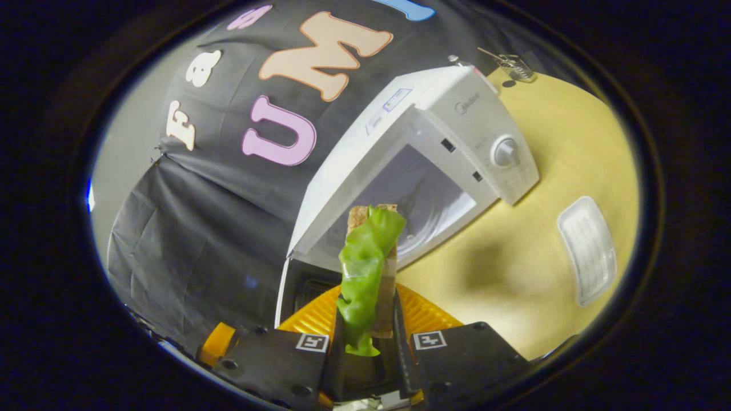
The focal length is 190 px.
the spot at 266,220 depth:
824 mm
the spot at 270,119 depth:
493 mm
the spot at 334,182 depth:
250 mm
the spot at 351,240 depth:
117 mm
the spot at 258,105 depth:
443 mm
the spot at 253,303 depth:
818 mm
